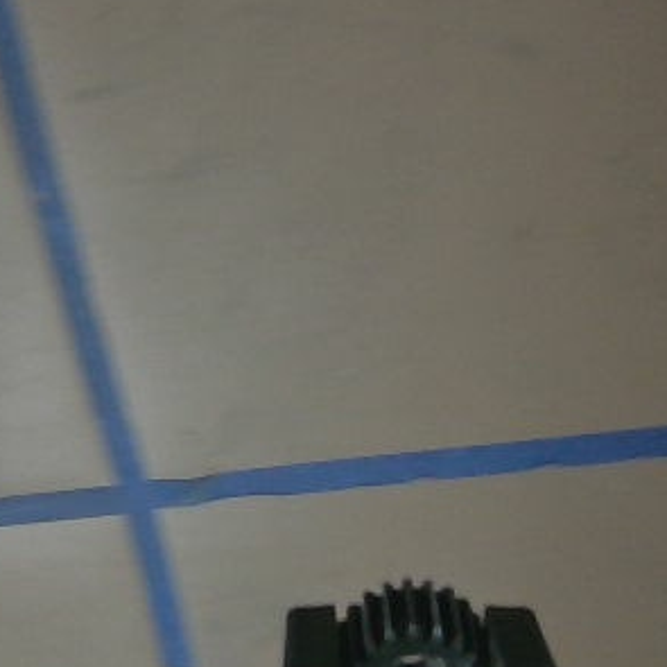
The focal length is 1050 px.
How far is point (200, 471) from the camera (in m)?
0.314
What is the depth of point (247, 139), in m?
0.278
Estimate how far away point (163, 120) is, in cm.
27.8
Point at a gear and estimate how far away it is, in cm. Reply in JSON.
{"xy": [414, 645], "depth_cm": 14.3}
